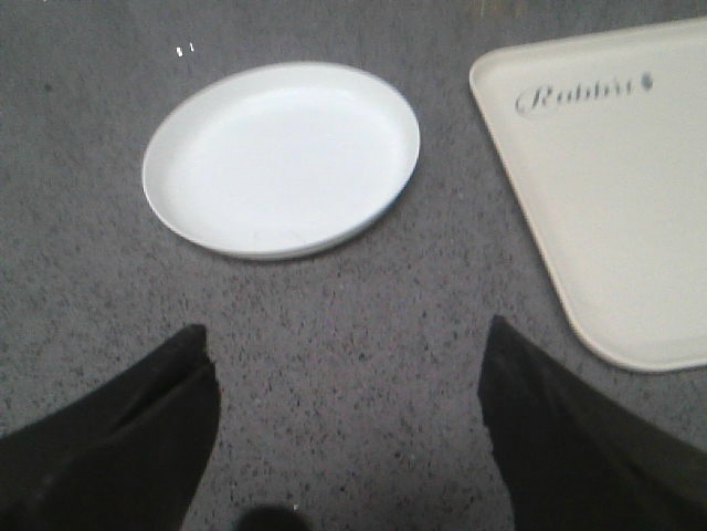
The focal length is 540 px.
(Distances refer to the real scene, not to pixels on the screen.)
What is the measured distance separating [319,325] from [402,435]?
0.241 ft

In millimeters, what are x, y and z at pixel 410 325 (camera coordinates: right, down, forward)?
(30, 45, 288)

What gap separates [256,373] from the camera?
280 millimetres

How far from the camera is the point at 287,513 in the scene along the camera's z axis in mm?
238

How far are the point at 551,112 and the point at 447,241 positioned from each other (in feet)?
0.431

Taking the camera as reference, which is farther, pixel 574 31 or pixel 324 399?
pixel 574 31

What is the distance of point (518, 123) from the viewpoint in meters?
0.373

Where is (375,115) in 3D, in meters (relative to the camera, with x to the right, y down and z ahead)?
(0.015, -0.090, 0.391)

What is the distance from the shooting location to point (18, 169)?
0.403 m

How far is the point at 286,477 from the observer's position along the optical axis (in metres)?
0.247

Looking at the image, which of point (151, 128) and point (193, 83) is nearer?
point (151, 128)

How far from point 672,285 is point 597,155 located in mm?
99

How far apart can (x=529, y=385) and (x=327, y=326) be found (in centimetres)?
20.5

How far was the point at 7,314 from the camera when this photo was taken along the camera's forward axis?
1.057 feet

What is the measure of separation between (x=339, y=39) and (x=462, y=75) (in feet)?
0.392

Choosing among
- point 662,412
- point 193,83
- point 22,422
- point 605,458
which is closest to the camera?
point 605,458

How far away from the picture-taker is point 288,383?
275 mm

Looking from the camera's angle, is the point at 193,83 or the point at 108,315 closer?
the point at 108,315

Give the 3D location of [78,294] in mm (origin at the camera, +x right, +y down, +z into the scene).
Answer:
(-164, 32, 326)

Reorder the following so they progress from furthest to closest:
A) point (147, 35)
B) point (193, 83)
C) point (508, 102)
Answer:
point (147, 35) > point (193, 83) > point (508, 102)

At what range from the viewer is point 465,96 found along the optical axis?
40.2cm

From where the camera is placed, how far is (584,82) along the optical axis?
1.281 feet
